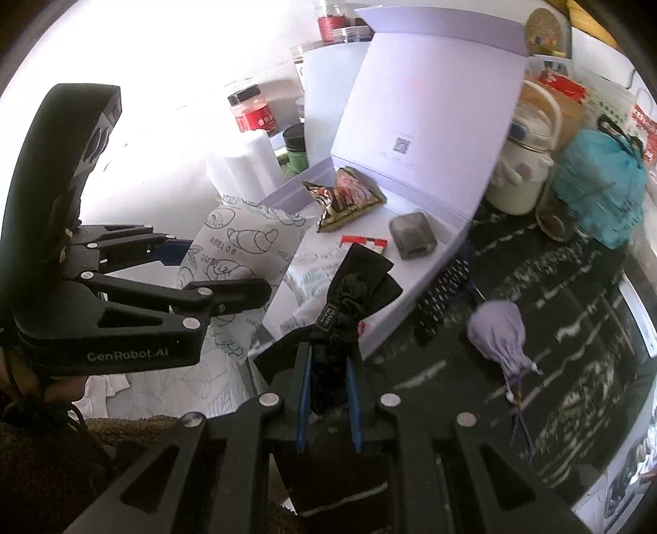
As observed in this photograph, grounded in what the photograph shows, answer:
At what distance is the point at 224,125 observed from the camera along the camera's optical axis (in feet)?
1.264

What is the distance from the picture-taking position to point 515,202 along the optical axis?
10.66 inches

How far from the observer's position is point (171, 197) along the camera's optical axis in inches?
17.98

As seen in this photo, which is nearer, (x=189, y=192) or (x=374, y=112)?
(x=374, y=112)

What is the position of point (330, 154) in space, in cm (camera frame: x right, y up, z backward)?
(0.3, 18.4, -34.5)

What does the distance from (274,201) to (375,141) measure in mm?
157

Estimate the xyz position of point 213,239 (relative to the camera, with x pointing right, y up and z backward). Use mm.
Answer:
(-58, 20, -118)

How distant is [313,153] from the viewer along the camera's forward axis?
36.0cm

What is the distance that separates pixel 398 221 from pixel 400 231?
0.015 m

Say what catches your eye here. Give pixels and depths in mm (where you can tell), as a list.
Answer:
- brown wrapped block (412, 237): 275 mm
- green-red snack packet (349, 197): 311 mm
- white bread packet (242, 245)
- small red-white packet (364, 241)
- white jar (522, 173): 226 mm
- dotted cloth (441, 296): 244 mm

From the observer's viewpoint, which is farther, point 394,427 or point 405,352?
point 405,352

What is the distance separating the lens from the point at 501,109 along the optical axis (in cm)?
16.9

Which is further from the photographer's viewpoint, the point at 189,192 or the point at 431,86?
the point at 189,192

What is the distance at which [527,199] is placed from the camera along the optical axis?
0.865ft

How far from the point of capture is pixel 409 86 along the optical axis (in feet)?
0.750

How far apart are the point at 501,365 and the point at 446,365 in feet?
0.190

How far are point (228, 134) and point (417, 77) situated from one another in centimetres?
35.2

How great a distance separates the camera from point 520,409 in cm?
17.4
